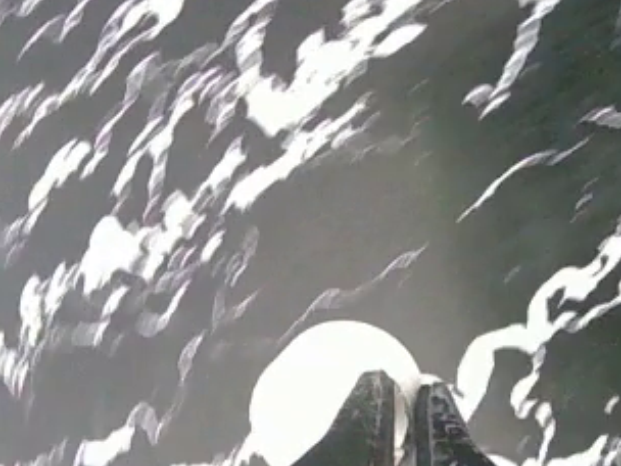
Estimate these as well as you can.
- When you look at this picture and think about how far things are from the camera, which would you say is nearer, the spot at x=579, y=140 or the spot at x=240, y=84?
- the spot at x=579, y=140
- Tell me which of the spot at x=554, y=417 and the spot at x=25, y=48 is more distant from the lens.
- the spot at x=25, y=48
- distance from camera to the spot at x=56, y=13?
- 43.4 centimetres
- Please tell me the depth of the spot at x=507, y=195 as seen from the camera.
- 28.3 centimetres
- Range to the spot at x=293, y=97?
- 34.1 centimetres
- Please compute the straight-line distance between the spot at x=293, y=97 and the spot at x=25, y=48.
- 18.7 centimetres
